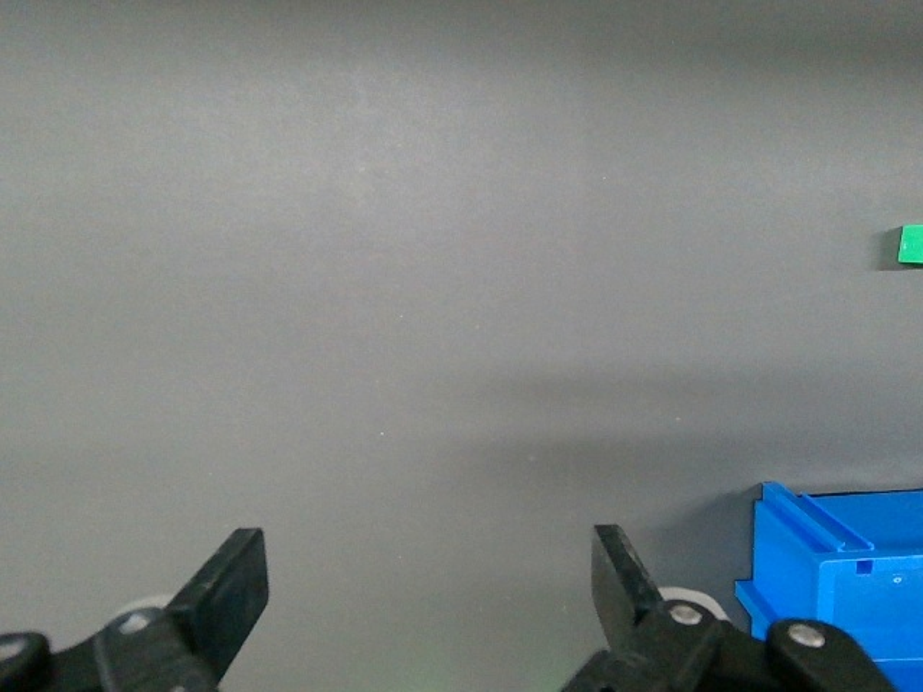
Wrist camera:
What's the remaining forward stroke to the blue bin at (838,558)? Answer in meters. 0.28 m ahead.
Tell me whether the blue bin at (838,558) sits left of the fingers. No.
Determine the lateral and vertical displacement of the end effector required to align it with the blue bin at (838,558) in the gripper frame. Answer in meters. Move 0.32 m right and 0.13 m down.
